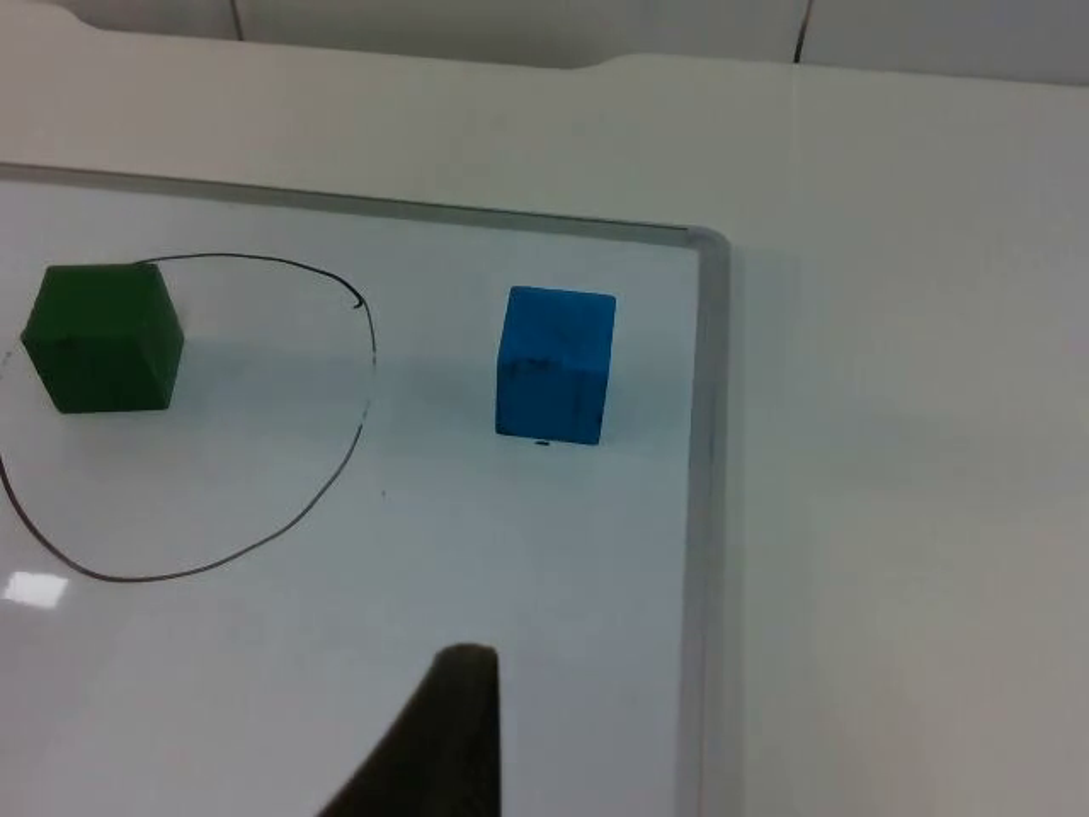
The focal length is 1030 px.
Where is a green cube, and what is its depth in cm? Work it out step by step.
Pixel: (108, 336)
Edges: (99, 264), (105, 410)
Size in the image = √((105 − 99)² + (410 − 264)²) = 146 px
Actual size ≈ 6.7 cm
Depth = focal length × actual size / size in the image = 1030 × 6.7 / 146 = 47.3 cm
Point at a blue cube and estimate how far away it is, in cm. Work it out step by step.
Pixel: (555, 365)
Edges: (546, 442), (560, 289)
Size in the image = √((560 − 546)² + (442 − 289)²) = 154 px
Actual size ≈ 7.0 cm
Depth = focal length × actual size / size in the image = 1030 × 7.0 / 154 = 46.8 cm
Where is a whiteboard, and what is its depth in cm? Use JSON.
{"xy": [513, 596], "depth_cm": 42.7}
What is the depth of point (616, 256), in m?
0.569
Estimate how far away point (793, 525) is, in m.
0.456
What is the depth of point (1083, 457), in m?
0.486
